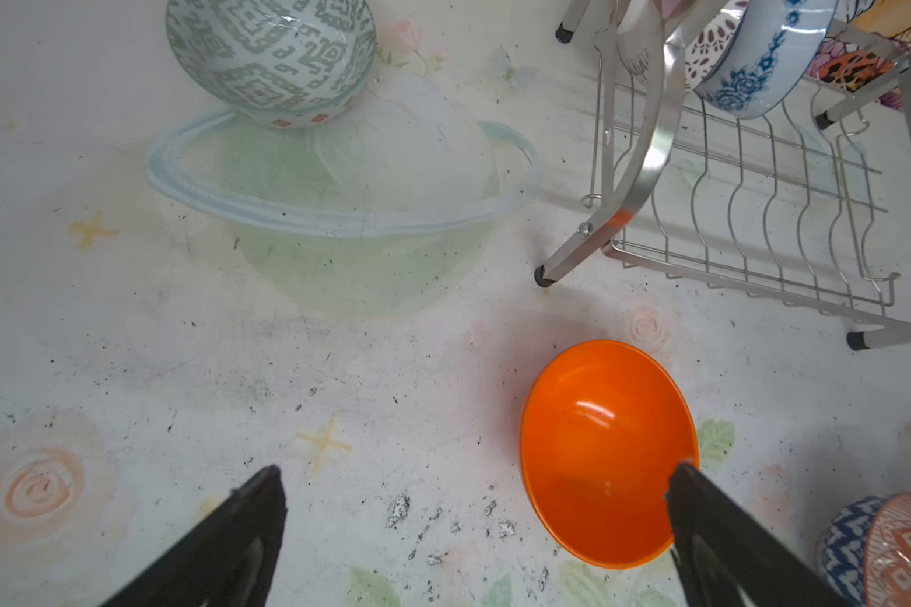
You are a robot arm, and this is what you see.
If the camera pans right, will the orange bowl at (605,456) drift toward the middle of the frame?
Yes.
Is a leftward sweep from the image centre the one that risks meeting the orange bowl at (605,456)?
No.
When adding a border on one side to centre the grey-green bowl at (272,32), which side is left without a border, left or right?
Right.
